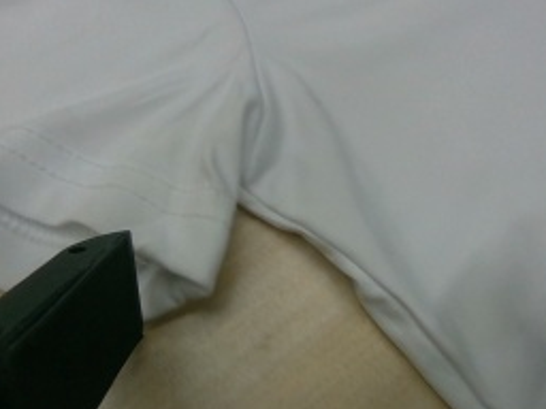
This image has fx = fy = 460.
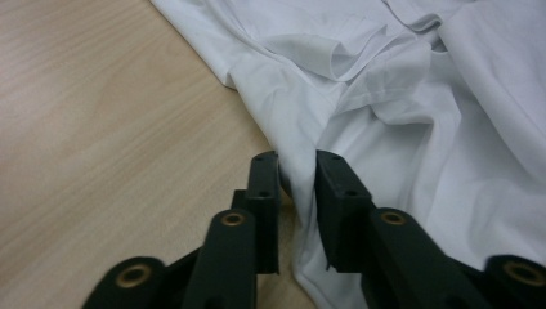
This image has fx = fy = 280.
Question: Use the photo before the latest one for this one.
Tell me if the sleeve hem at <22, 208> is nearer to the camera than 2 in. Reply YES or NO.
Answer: NO

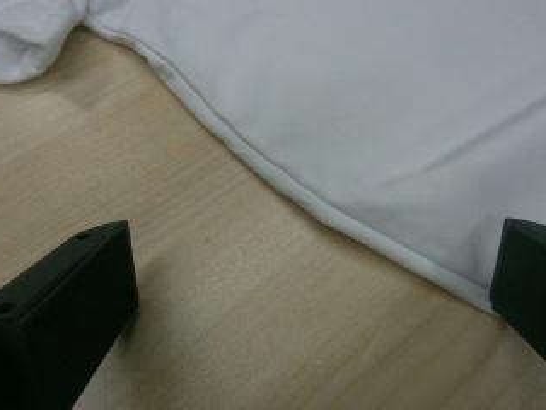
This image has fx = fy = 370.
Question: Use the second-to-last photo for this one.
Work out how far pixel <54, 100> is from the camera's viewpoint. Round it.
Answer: 6 in

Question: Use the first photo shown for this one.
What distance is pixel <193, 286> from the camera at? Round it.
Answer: 4 in

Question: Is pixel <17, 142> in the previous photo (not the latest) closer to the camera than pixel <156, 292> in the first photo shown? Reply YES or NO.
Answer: NO

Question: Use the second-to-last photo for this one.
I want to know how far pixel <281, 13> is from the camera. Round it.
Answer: 7 in

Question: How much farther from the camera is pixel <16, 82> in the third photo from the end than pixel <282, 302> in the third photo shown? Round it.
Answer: 2 in

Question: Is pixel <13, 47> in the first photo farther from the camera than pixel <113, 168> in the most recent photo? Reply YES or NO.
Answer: YES

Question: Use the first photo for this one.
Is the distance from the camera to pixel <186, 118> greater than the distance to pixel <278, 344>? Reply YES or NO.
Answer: YES

